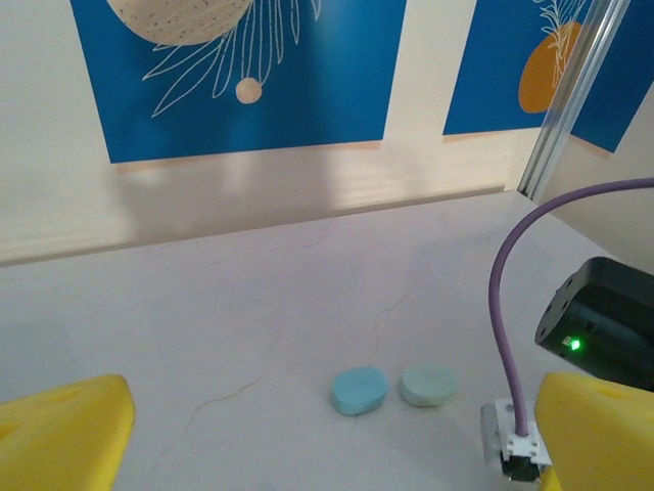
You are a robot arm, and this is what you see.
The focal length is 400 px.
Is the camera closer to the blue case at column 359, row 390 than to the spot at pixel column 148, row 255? Yes.
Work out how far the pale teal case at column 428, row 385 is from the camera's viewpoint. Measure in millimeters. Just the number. 420
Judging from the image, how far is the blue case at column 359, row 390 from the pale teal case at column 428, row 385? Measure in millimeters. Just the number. 76
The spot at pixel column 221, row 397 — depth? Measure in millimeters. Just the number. 412
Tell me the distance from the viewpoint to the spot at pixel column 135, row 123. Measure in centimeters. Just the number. 51.9
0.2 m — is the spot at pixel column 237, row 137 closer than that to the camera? No.
